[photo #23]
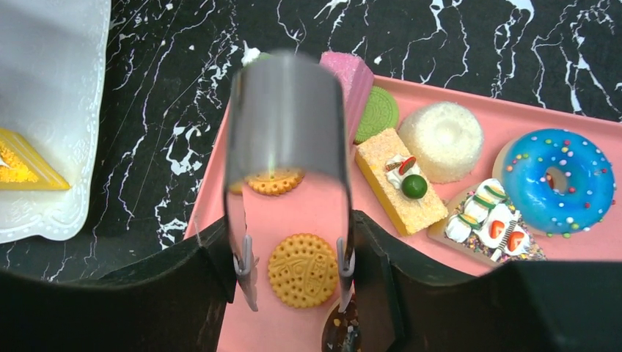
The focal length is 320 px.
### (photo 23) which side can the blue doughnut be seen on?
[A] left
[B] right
B

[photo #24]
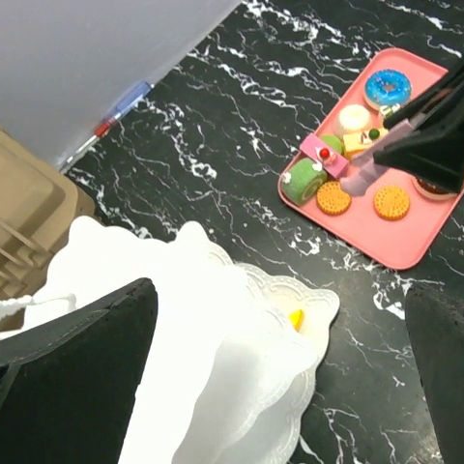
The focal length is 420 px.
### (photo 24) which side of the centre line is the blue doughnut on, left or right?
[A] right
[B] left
A

